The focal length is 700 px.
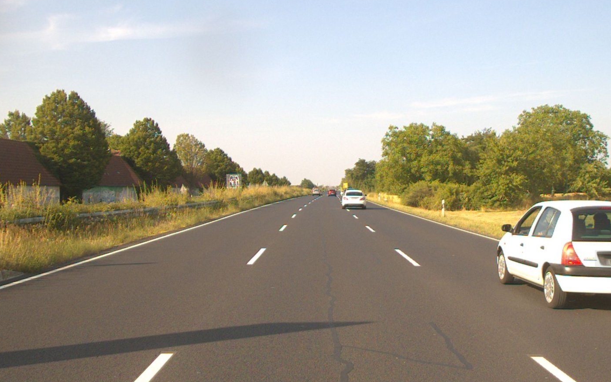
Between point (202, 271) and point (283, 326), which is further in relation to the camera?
point (202, 271)

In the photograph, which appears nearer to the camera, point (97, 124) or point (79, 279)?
point (79, 279)

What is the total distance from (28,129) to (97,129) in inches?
260

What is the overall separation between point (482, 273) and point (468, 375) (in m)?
7.68

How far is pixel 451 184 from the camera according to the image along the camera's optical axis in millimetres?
77782

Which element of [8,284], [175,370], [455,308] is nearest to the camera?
[175,370]

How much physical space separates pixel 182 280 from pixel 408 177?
6812 cm

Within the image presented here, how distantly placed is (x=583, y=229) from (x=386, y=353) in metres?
3.39

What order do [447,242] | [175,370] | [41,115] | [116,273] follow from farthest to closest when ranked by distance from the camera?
[41,115], [447,242], [116,273], [175,370]

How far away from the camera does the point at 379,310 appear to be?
9189 mm

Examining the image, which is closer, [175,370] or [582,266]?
[175,370]

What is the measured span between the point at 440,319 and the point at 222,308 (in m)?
2.83

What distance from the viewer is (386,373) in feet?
19.5

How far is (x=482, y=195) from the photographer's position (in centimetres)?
6647

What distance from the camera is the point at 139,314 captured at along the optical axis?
9.08 metres

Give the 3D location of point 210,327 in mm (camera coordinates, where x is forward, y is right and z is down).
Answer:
(8024, -1073, 1464)

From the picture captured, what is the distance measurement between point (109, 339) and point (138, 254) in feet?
32.1

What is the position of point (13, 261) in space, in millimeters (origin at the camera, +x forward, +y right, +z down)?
(12667, -5140, 1187)

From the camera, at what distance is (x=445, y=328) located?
311 inches

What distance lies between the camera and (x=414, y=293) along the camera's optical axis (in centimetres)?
1062

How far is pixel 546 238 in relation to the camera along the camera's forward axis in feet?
31.8

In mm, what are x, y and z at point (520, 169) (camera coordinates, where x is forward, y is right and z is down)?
(65756, 20335, -1936)

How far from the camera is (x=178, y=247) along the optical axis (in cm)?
1908
